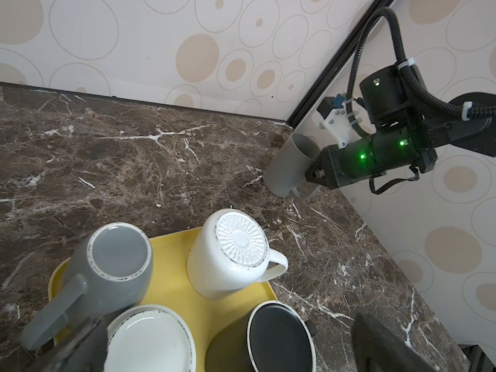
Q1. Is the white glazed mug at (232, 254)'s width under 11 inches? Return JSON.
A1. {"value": true}

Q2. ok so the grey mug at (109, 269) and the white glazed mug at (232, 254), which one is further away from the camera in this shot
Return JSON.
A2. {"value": "white glazed mug"}

